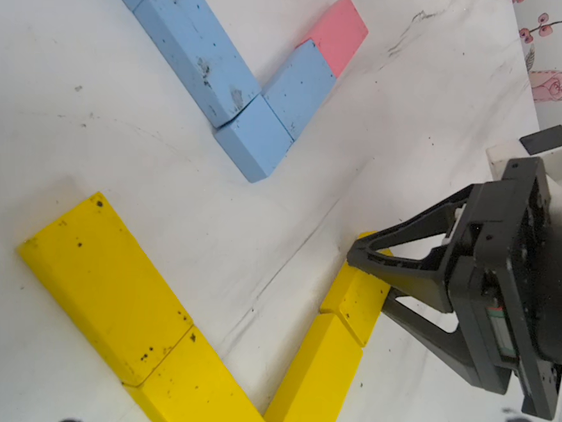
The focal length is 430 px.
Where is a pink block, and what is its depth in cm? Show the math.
Location: (337, 34)
Edges: (320, 18), (357, 49)
Size in the image = √((357 − 320)² + (49 − 18)²) = 48 px
True size ≈ 3.2 cm
Distance from the camera = focal length × true size ÷ size in the image = 430 × 3.2 ÷ 48 = 28.7 cm
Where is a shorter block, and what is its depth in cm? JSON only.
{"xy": [196, 405], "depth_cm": 16.4}
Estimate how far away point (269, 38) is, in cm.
25.1
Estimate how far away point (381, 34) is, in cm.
34.1
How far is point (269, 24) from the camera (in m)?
0.253
